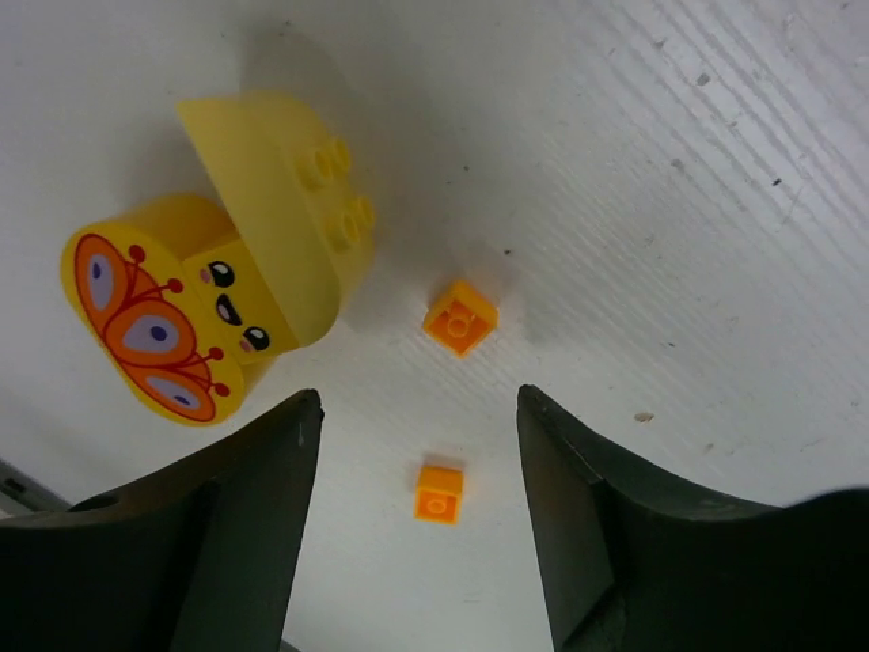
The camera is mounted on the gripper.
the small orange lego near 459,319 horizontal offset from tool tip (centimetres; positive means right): 1.2
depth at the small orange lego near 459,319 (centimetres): 15.3
